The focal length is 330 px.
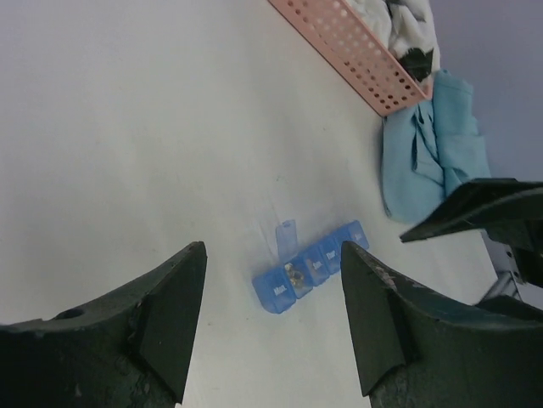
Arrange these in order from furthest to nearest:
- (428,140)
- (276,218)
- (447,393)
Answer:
(428,140) > (276,218) > (447,393)

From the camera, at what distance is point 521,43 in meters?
0.637

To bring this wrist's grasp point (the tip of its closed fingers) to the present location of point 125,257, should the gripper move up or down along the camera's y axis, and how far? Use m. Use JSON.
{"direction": "down", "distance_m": 0.023}

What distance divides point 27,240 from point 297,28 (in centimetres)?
43.0

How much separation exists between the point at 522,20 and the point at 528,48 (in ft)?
0.172

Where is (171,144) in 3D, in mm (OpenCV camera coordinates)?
(-99, -56, 312)

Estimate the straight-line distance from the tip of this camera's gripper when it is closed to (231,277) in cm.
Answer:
17.7

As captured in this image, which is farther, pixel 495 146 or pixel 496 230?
pixel 495 146

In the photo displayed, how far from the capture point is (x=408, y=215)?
52.5cm

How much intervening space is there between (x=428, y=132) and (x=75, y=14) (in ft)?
1.811

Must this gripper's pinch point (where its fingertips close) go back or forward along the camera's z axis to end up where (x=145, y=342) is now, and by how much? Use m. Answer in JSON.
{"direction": "back", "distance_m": 0.071}

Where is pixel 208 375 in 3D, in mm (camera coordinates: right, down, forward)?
(-58, 145, 277)

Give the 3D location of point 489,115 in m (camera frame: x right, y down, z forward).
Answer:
(0.455, -0.188, 0.700)

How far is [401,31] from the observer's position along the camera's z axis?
494 millimetres

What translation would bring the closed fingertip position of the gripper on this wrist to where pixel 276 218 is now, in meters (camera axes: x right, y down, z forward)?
(0.002, -0.002, 0.217)

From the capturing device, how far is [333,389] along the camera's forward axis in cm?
35.4

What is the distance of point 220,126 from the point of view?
1.158 ft

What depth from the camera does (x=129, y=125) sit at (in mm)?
291

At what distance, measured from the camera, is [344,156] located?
475 mm

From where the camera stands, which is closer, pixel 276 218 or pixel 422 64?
pixel 276 218

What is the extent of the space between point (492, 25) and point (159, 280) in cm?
83.1

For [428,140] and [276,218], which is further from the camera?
[428,140]

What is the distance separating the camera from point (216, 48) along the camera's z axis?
1.243ft

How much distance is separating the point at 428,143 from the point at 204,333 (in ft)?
1.685

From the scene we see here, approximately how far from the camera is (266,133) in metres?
0.392

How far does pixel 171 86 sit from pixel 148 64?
0.095 feet

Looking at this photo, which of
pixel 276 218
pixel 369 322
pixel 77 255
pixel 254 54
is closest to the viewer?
pixel 369 322
